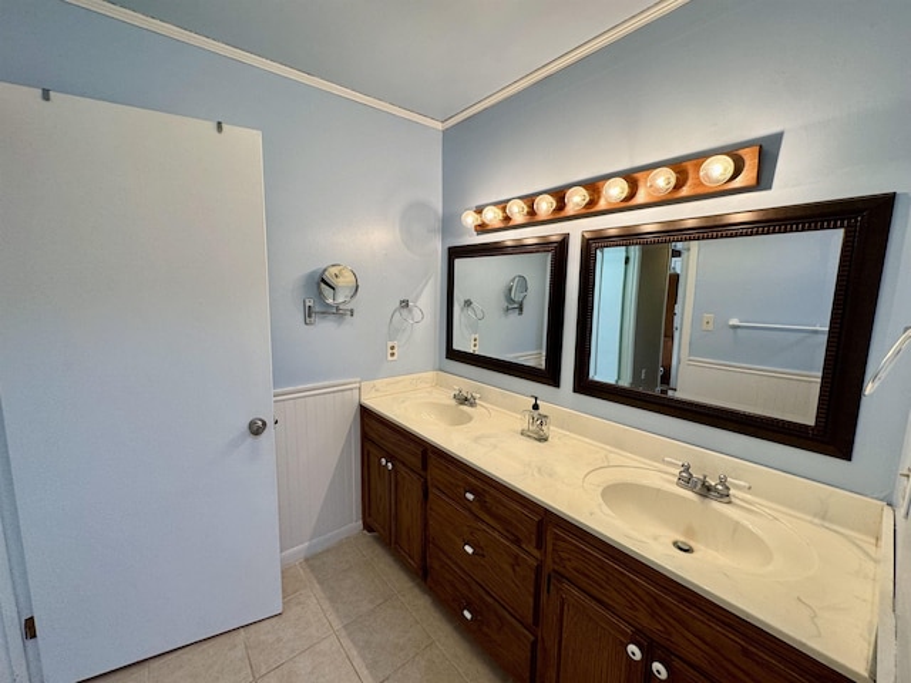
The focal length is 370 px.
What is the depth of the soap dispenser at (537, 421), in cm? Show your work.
Edge pixels: (537, 396), (529, 437)
Actual size ≈ 19.2 cm
Size in the image = √((537 - 529)² + (437 - 396)²) = 42 px
Depth = focal length · actual size / size in the image = 370 · 19.2 / 42 = 169.1 cm
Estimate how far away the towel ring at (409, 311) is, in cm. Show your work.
Edge pixels: (398, 304), (424, 318)
Actual size ≈ 19.2 cm
Size in the image = √((424 - 398)² + (318 - 304)²) = 30 px
Depth = focal length · actual size / size in the image = 370 · 19.2 / 30 = 236.8 cm
